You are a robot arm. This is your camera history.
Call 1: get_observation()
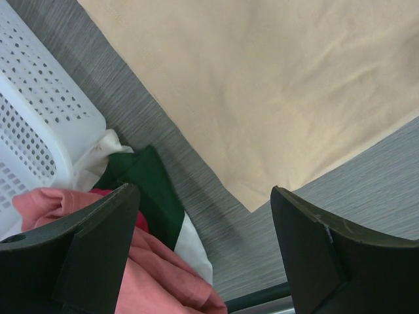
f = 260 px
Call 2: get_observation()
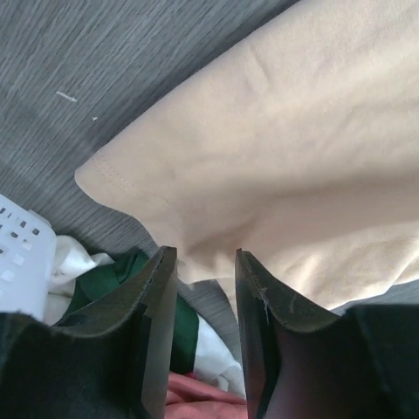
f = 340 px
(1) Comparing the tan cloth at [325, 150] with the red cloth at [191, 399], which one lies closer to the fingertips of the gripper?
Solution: tan cloth
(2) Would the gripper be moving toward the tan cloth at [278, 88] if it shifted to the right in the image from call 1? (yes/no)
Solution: yes
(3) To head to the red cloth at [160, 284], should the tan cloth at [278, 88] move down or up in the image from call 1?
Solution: down
